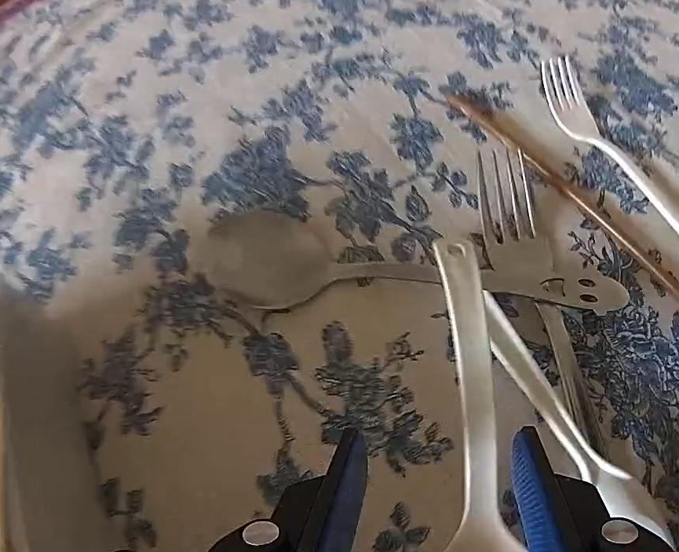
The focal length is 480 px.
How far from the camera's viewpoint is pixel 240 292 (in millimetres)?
188

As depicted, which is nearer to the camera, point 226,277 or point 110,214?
point 226,277

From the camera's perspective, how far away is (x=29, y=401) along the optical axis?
163 mm

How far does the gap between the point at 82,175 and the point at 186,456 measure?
168 millimetres

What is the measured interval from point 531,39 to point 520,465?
0.269m

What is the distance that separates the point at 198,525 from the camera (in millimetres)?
144

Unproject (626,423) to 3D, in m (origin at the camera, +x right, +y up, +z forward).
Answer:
(0.101, -0.052, 0.144)

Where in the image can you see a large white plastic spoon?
(469, 414)

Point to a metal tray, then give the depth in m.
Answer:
(49, 382), 0.171 m

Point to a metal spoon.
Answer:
[269, 257]

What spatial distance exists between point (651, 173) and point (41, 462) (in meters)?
0.306

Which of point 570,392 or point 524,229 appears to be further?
point 524,229

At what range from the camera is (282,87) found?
9.96 inches

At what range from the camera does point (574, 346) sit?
0.530 feet

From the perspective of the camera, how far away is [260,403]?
164 mm

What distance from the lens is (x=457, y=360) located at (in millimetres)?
162

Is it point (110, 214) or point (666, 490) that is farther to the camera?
point (110, 214)

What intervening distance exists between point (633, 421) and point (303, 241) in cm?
14.6

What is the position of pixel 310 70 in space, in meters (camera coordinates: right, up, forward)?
(-0.021, 0.117, 0.259)

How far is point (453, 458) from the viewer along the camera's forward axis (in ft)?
0.481
